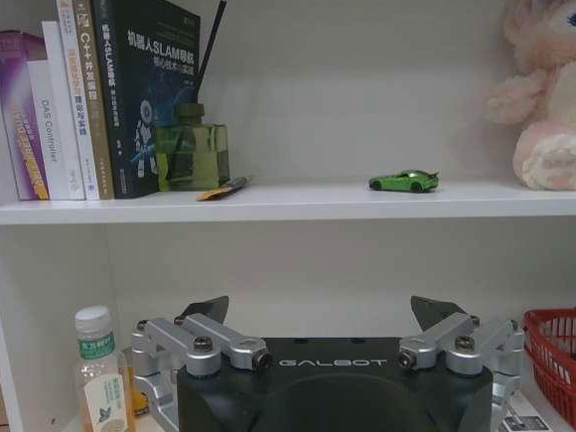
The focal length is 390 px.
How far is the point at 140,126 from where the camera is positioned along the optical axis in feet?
1.64

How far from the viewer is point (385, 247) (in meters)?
0.65

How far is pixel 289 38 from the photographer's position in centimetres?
60.1

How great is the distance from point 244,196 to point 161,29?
0.863 ft

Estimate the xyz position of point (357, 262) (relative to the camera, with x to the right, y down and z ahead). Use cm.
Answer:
(11.8, 8.0, 66.5)

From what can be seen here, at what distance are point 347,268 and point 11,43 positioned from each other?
55.8 centimetres

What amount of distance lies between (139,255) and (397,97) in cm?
51.7

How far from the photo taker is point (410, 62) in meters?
0.59

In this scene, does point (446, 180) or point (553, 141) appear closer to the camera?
point (553, 141)

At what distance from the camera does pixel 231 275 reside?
69.5 centimetres

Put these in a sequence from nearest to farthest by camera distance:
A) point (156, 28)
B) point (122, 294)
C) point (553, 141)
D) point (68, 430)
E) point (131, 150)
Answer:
point (553, 141) < point (131, 150) < point (156, 28) < point (68, 430) < point (122, 294)

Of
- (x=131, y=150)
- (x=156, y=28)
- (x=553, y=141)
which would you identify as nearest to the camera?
(x=553, y=141)

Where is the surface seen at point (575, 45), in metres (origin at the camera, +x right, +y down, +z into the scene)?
(0.355, -0.211, 0.467)

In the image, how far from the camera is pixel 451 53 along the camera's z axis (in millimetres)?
579

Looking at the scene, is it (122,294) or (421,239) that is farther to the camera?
(122,294)

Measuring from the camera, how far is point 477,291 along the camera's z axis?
0.65 meters

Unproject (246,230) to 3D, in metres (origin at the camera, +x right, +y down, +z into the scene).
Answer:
(-0.070, 0.026, 0.675)

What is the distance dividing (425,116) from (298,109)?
200 mm

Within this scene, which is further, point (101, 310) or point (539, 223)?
point (539, 223)

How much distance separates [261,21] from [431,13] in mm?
256

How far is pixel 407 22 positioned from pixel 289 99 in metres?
0.21

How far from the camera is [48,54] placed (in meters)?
0.46

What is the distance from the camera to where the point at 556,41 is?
478 millimetres
